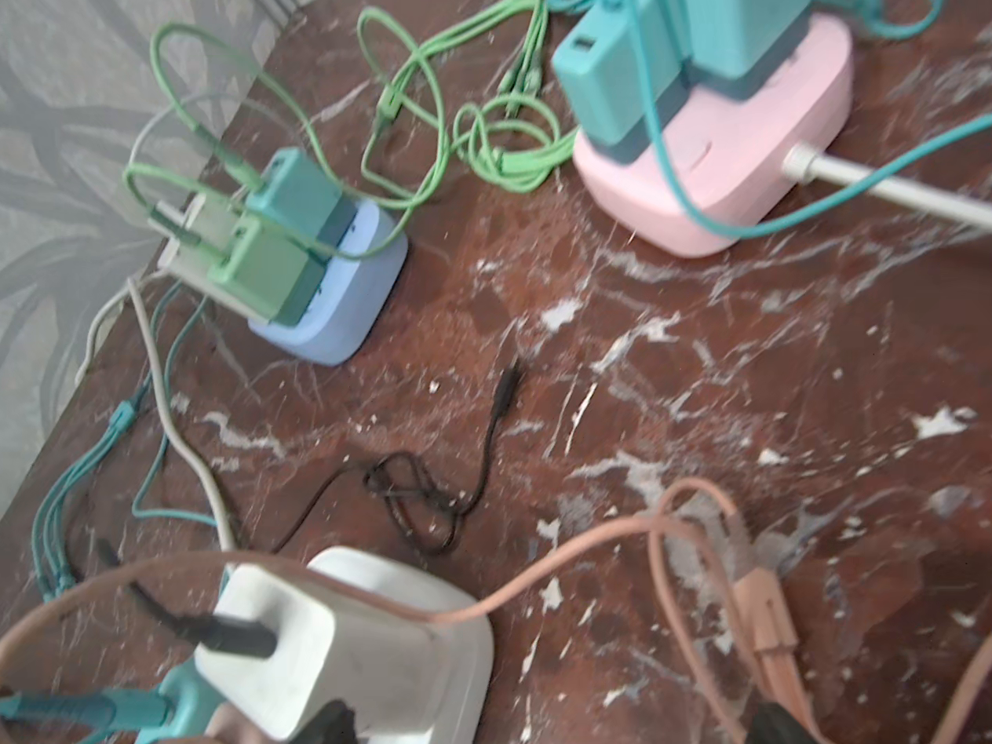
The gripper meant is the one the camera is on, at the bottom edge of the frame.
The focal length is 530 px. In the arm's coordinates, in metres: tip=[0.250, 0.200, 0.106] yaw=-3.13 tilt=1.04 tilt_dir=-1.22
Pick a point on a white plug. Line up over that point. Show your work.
White plug: pixel (299, 649)
Going straight down, the gripper lands at: (689, 721)
Error right in the image ~ -0.080 m
Error up in the image ~ 0.018 m
Image right, in the arm's axes = (cos(yaw), sin(yaw)) = (cos(-3.13), sin(-3.13)) = (-1.000, -0.012)
Image up, in the arm's axes = (-sin(yaw), cos(yaw)) = (0.012, -1.000)
Move = error right * image right + error up * image up = -0.080 * (-1.000, -0.012) + 0.018 * (0.012, -1.000) = (0.080, -0.017) m
Target = tip + move = (0.250, 0.200) + (0.080, -0.017) = (0.330, 0.183) m
Distance to move = sqrt(0.080**2 + (-0.017)**2) = 0.082 m
Lined up to begin with (within 0.02 m)? 0.082 >= 0.02, so no
